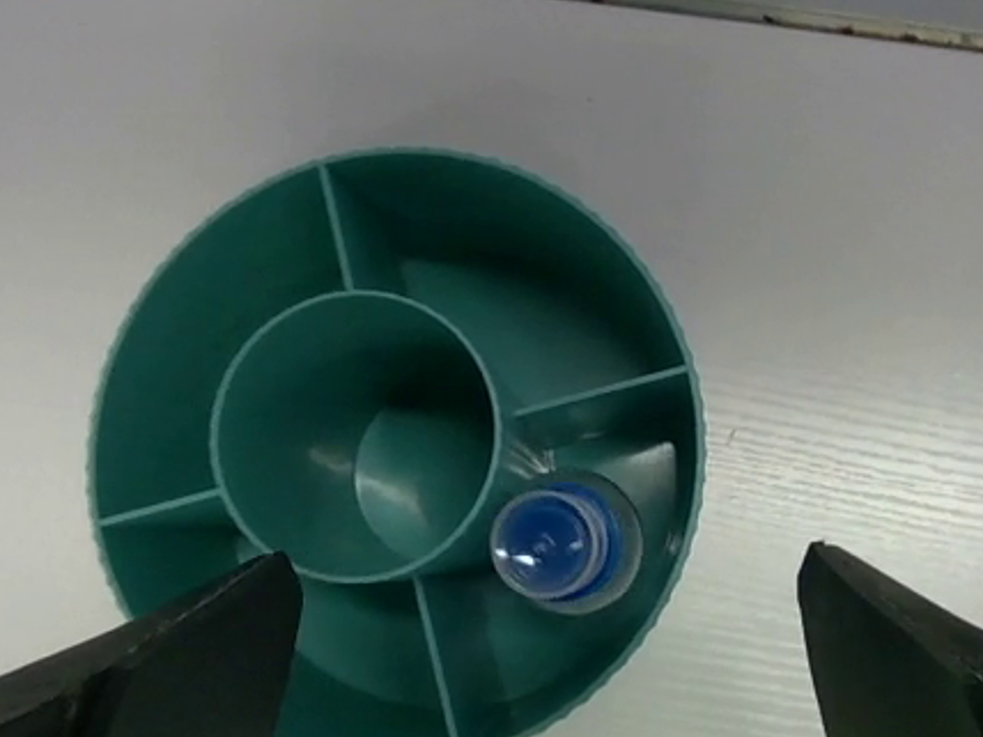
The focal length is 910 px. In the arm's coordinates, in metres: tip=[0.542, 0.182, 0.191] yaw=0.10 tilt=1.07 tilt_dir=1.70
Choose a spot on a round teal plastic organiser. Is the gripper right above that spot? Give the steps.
Round teal plastic organiser: at (398, 336)
Where the gripper would land: (555, 575)
Error right in the picture ≈ -0.043 m
Error up in the picture ≈ 0.063 m
Picture right, in the arm's axes = (cos(yaw), sin(yaw)) = (cos(0.10), sin(0.10)) = (0.995, 0.100)
Picture up, in the arm's axes = (-sin(yaw), cos(yaw)) = (-0.100, 0.995)
Move = error right × picture right + error up × picture up = -0.043 × (0.995, 0.100) + 0.063 × (-0.100, 0.995) = (-0.049, 0.058) m
Goal = tip + move = (0.542, 0.182) + (-0.049, 0.058) = (0.493, 0.240) m
Length of the move = √((-0.049)² + 0.058²) = 0.076 m
Lined up (within 0.02 m)? 0.076 ≥ 0.02, so no
